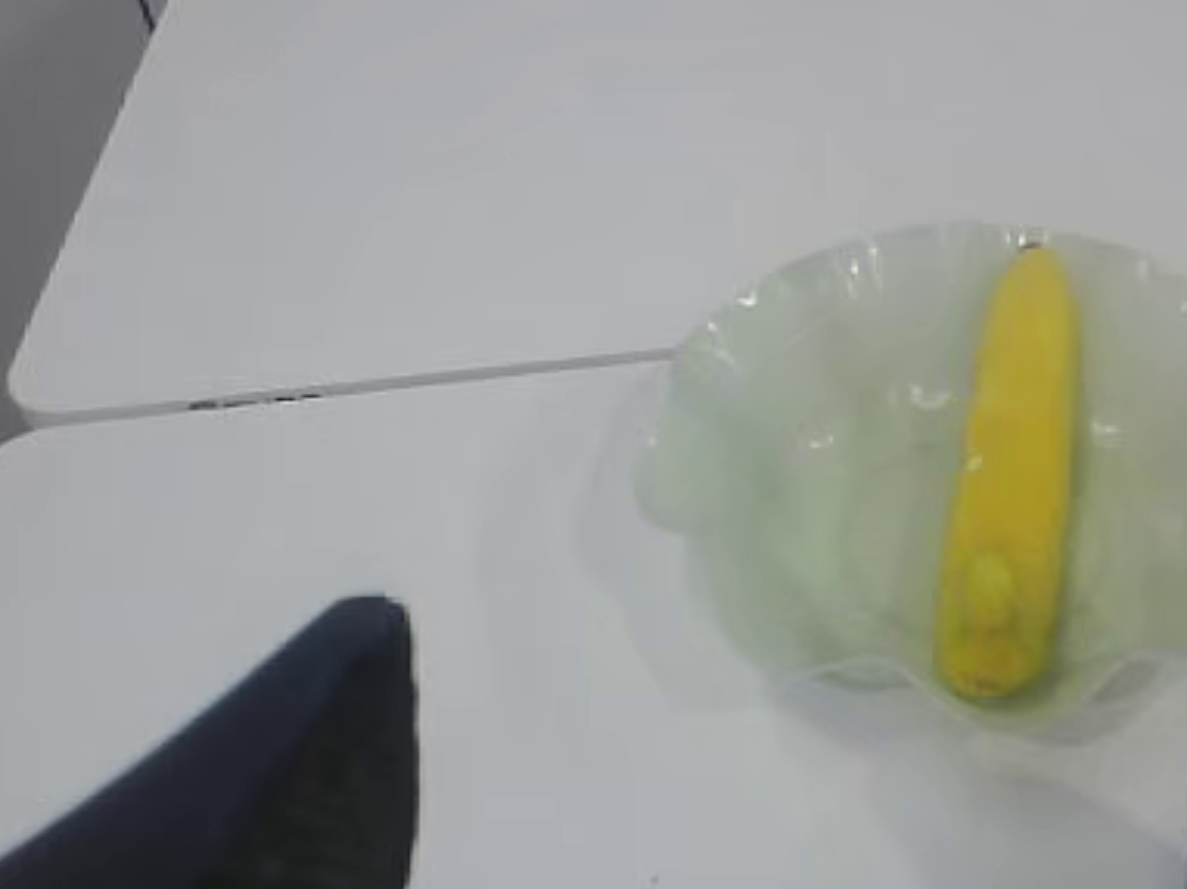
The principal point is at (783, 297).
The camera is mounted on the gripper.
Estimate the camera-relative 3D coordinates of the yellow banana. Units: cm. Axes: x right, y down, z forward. (7.5, 6.2, 49.5)
